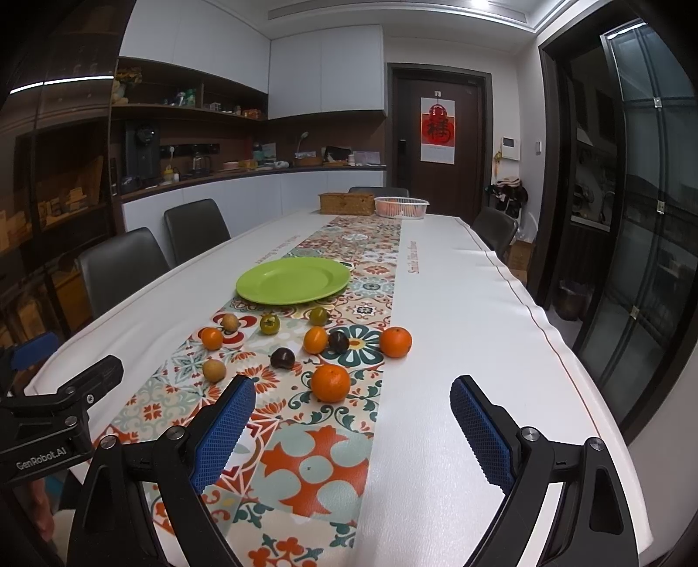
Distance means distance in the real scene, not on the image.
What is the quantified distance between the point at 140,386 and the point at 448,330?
17.13 inches

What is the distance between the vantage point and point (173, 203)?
1.046 metres

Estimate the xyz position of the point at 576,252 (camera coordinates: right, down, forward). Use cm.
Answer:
(174.3, -37.6, 154.7)

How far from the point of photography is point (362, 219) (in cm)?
111.8

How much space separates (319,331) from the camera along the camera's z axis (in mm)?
327

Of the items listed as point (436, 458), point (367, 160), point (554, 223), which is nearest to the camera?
point (436, 458)

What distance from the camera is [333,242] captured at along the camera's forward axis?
2.589ft

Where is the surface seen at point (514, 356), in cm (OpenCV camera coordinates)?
(21.9, 7.7, 31.4)

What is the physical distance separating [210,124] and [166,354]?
211.6cm

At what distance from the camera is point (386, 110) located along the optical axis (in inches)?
71.37

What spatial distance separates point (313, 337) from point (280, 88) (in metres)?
2.414

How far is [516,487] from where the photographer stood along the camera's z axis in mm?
46

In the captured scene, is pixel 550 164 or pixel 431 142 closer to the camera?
pixel 550 164

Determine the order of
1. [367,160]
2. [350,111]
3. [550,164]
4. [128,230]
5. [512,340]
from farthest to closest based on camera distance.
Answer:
[367,160] → [350,111] → [550,164] → [128,230] → [512,340]

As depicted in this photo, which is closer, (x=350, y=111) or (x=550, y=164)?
(x=550, y=164)

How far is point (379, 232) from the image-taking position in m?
0.903

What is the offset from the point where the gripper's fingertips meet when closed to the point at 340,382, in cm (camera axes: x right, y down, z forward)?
(-1.3, 4.2, 12.2)

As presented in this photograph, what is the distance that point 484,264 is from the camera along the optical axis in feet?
2.078

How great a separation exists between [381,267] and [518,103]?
248.2 centimetres

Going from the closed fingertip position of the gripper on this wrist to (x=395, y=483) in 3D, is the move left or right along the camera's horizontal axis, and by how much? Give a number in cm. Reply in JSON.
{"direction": "right", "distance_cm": 3.3}

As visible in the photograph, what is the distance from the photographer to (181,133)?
1.317 metres

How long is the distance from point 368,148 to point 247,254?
192.8cm

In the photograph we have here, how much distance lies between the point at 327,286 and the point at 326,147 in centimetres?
217.4

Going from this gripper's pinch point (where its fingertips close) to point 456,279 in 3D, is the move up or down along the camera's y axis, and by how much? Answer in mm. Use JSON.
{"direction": "up", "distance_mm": 80}

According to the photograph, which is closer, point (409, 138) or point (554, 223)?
point (554, 223)

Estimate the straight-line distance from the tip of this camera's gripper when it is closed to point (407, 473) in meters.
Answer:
0.128

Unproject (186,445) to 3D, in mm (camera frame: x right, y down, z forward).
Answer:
(-51, 44, 61)
